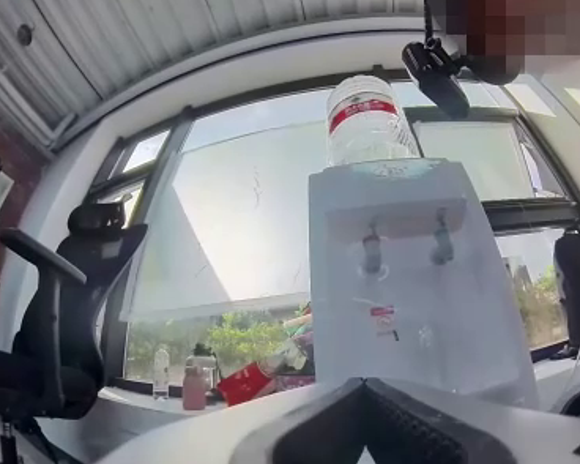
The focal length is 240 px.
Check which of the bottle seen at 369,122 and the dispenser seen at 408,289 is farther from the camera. The bottle is deeper.
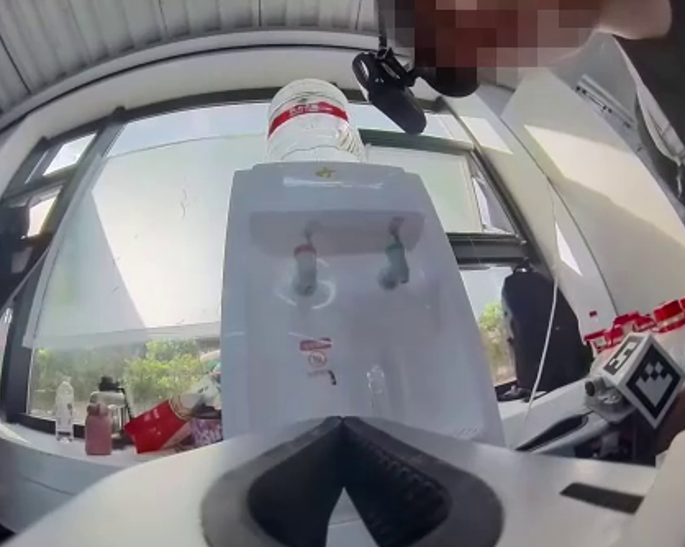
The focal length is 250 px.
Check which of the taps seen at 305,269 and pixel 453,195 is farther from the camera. Pixel 453,195 is deeper.
